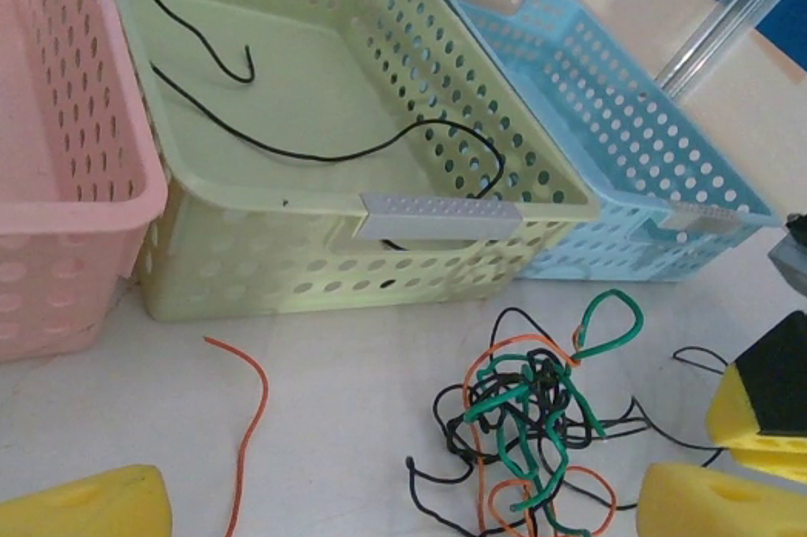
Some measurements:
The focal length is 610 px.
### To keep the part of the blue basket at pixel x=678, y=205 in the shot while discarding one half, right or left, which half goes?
left

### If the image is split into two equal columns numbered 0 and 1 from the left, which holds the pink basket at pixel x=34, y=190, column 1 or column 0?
column 0

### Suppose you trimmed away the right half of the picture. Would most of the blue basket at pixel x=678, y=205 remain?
no

